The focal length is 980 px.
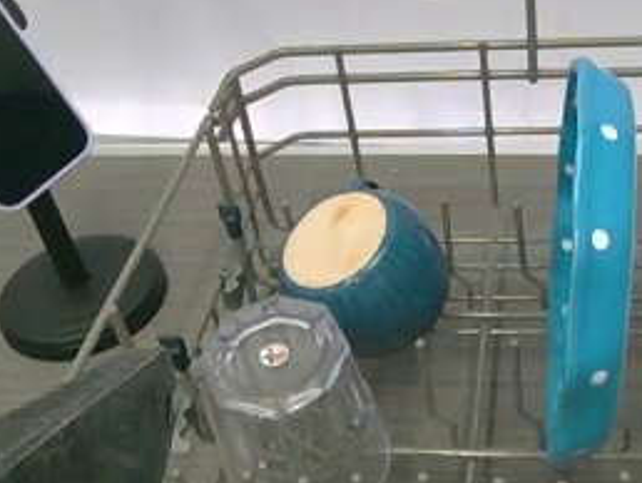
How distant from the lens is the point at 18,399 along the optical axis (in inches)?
24.87

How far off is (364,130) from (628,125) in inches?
15.69

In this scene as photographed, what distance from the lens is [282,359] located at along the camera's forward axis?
17.24 inches

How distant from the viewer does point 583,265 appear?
0.364 metres

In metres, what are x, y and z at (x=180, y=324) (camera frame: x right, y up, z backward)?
(-0.090, -0.055, -0.658)

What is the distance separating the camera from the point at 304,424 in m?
0.427

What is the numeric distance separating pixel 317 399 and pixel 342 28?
0.409 m

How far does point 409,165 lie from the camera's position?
748 millimetres

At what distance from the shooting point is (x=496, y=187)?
26.01 inches

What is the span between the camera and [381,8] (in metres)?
0.740

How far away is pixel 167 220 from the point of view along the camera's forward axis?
747mm

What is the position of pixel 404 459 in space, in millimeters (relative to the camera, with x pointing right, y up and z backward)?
(46, -119, -529)

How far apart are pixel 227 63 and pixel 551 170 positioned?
277 millimetres

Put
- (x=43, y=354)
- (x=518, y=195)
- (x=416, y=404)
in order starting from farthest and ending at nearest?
(x=518, y=195)
(x=43, y=354)
(x=416, y=404)

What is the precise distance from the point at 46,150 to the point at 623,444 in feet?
1.204

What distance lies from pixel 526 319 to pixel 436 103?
251mm

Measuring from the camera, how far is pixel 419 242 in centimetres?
50.2

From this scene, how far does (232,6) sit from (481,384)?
1.232ft

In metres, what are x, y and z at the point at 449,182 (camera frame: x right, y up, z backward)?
(0.096, 0.043, -0.722)

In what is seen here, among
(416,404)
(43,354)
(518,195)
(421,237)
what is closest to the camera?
(421,237)

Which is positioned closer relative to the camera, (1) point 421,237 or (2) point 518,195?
(1) point 421,237

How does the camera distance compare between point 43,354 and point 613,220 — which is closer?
point 613,220

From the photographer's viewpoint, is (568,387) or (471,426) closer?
(568,387)
